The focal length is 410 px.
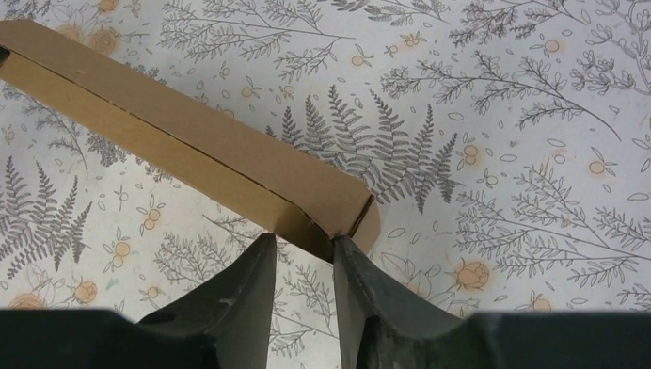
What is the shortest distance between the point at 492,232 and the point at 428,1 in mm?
176

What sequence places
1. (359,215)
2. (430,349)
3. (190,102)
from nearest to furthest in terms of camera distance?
(430,349) < (359,215) < (190,102)

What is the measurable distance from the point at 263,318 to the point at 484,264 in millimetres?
189

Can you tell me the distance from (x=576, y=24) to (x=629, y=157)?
0.324 feet

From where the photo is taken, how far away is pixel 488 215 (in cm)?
27.4

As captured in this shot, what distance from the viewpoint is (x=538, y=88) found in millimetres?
287

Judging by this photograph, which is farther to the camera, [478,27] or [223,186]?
[478,27]

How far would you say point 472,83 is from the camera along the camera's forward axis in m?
0.294

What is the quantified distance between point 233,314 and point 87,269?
0.950 ft

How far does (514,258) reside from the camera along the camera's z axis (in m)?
0.267

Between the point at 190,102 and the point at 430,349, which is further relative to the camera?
the point at 190,102

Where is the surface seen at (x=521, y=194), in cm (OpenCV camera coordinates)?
(12.9, 0.7, 27.4)

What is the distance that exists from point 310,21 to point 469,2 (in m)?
0.119

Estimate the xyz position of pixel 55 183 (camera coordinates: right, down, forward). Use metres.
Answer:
(-0.226, -0.001, 0.327)

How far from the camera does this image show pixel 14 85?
7.58 inches

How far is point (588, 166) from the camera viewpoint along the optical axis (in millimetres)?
272

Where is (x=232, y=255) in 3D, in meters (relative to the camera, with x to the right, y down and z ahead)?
(-0.068, 0.052, 0.294)

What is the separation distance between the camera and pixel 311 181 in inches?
6.23

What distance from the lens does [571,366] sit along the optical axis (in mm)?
32

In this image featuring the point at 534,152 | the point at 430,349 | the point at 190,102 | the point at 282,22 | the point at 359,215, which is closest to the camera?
the point at 430,349

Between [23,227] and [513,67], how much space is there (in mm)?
402

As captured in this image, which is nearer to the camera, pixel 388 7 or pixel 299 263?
pixel 299 263

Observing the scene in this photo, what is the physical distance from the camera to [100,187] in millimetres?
320
